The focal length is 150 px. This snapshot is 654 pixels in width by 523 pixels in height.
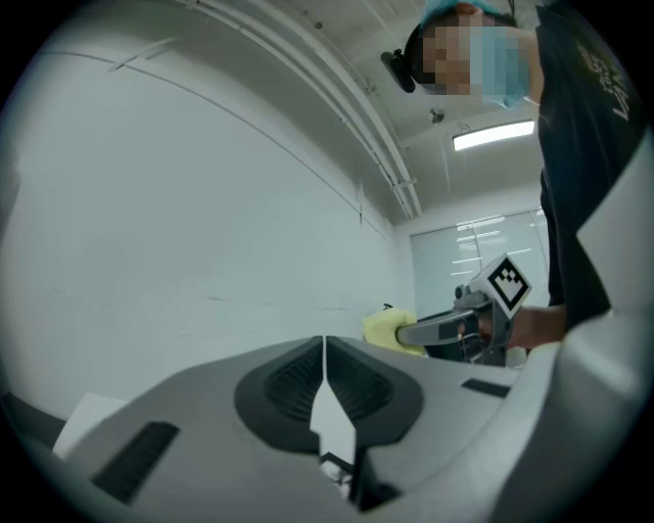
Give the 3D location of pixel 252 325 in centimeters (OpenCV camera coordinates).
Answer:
(-35.8, 31.3, 67.1)

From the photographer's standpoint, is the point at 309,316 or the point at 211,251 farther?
the point at 309,316

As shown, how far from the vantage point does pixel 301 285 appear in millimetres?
955

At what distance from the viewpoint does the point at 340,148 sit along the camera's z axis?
5.998 ft

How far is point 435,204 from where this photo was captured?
8.066 ft

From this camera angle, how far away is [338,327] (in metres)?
1.150

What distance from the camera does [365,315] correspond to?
4.936 ft

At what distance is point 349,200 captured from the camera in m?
1.684

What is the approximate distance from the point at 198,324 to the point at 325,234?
100.8 cm

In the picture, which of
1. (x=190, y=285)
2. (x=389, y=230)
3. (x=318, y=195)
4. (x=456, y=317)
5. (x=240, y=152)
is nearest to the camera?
(x=456, y=317)

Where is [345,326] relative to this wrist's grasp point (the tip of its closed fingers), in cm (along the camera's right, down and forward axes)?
(14.9, 49.7, 111.6)

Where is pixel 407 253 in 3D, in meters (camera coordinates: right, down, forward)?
(1.444, -0.125, 2.594)

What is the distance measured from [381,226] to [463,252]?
1.446 meters

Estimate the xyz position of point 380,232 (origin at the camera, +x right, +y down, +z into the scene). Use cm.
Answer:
(82.1, -43.6, 227.0)

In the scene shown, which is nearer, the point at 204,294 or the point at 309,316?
the point at 204,294

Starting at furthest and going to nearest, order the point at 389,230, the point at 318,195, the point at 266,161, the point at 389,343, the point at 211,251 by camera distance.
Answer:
the point at 389,230 → the point at 318,195 → the point at 266,161 → the point at 211,251 → the point at 389,343

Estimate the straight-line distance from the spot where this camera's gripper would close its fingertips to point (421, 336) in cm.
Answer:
12.3

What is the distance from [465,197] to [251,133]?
330.6 centimetres

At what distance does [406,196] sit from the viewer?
7.518 feet

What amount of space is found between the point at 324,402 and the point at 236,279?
95.0 centimetres

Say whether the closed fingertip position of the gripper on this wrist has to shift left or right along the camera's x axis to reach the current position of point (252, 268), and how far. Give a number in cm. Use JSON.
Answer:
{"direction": "left", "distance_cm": 38.1}

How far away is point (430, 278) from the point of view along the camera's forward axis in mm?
2269

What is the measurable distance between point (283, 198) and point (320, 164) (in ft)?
2.312

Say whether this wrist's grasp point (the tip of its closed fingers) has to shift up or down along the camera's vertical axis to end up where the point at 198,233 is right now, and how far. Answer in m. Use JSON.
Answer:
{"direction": "up", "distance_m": 0.173}

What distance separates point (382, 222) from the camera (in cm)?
248.3

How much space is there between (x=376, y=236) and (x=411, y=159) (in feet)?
6.197

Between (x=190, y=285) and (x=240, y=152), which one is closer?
(x=190, y=285)
